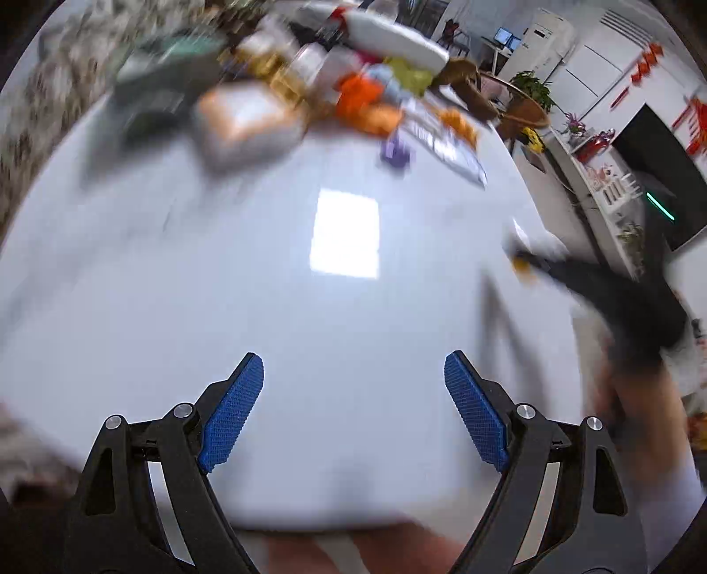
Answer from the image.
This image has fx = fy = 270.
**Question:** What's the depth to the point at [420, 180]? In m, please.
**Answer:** 0.266 m or so.

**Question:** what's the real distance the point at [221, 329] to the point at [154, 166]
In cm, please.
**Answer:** approx 18.4 cm

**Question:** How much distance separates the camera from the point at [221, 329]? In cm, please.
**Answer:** I'd estimate 16.0 cm.

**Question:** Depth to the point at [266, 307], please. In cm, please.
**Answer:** Roughly 17.5 cm from the viewpoint.

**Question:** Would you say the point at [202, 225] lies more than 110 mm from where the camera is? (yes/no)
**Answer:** yes

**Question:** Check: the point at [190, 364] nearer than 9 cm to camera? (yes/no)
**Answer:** no

